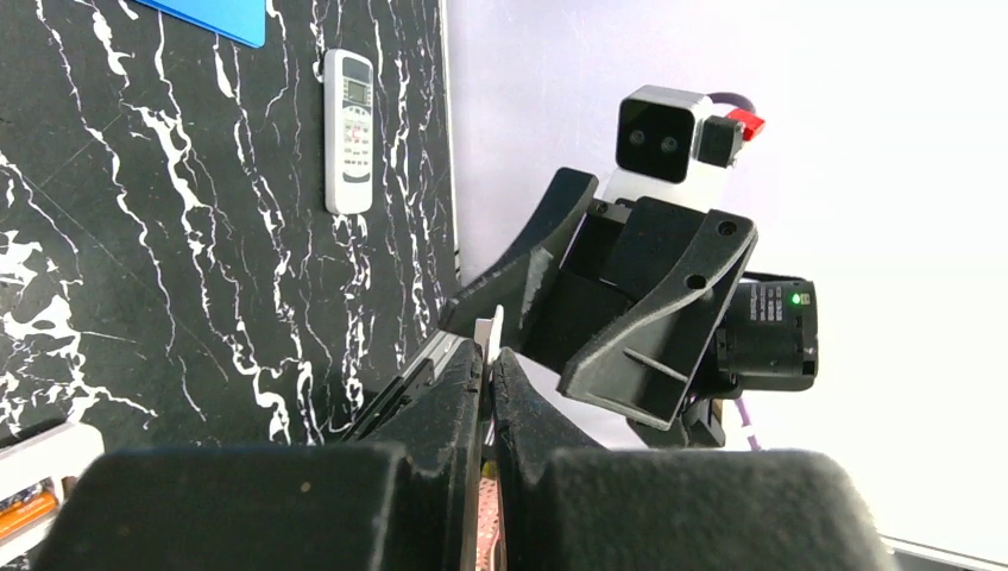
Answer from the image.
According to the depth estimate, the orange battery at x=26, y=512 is 9.2 inches from the camera.
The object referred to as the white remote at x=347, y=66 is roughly 5.2 inches long.
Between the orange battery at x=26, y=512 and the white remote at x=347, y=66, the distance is 14.0 inches.
